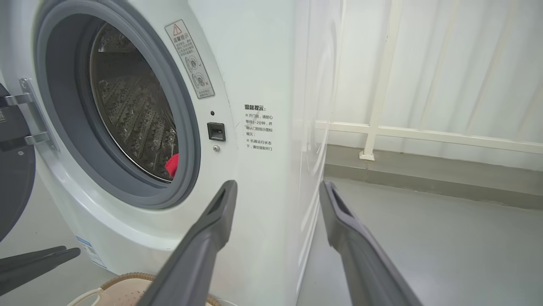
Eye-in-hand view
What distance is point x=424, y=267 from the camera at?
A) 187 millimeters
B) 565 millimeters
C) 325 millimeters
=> B
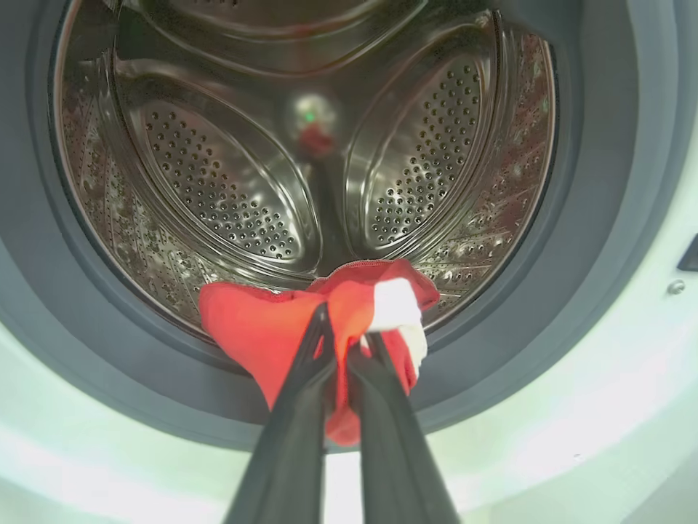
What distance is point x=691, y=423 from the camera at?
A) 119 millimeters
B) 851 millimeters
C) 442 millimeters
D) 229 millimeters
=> D
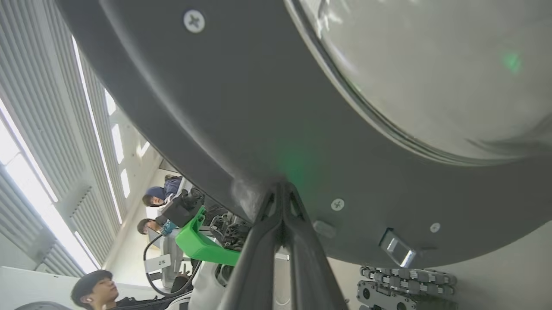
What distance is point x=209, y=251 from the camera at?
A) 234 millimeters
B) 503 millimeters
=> A
